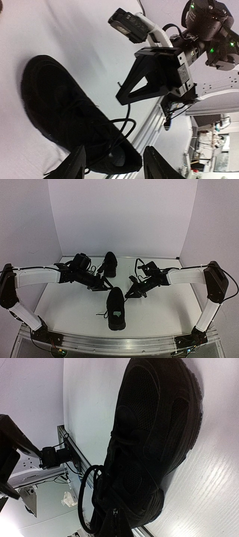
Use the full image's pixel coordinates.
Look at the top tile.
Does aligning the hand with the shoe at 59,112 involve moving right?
no
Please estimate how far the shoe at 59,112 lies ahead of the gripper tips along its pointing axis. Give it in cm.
The along-axis distance from the fingertips to the shoe at 59,112 works out to 7.3 centimetres.
